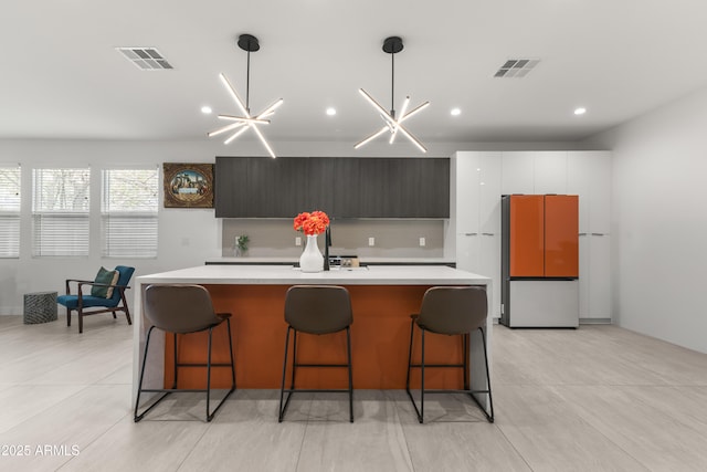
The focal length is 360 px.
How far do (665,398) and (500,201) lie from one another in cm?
309

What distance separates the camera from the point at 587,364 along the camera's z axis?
355cm

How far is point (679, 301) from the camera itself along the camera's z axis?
4.18 m

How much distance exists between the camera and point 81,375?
125 inches

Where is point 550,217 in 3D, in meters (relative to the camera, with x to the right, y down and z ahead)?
(2.73, -0.26, 4.99)

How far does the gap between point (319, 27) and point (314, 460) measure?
2.94m

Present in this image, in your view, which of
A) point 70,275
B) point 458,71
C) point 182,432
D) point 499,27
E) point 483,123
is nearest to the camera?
point 182,432

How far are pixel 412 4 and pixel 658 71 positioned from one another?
2.73m

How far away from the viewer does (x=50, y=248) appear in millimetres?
5910

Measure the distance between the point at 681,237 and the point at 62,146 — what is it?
886 cm

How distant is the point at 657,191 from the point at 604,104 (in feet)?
4.24

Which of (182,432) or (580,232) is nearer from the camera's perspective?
(182,432)

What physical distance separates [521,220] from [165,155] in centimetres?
562

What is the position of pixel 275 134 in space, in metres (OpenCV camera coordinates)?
(-1.20, -1.57, 5.56)

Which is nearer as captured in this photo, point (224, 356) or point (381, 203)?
point (224, 356)

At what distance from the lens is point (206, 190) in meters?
5.88

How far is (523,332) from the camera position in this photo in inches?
191

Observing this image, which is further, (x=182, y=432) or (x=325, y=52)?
(x=325, y=52)

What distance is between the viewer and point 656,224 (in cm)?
450

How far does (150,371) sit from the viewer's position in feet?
8.93

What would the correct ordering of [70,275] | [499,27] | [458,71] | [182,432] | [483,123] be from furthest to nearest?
[70,275] > [483,123] > [458,71] > [499,27] > [182,432]

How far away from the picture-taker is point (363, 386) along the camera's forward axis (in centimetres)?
287

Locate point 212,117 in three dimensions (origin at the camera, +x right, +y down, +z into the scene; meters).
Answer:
(-1.89, -1.59, 4.84)
